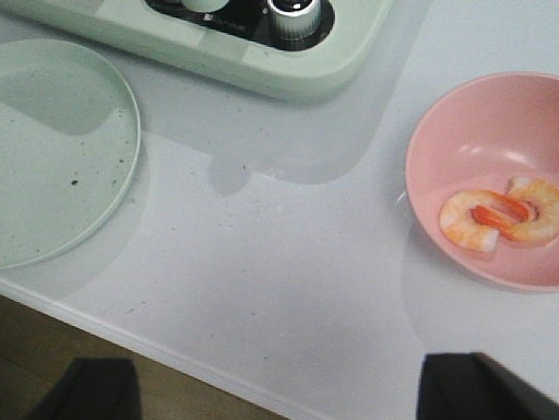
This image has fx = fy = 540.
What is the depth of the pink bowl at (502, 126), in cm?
32.3
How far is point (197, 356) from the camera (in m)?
0.344
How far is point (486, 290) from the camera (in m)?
0.343
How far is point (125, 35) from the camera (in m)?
0.372
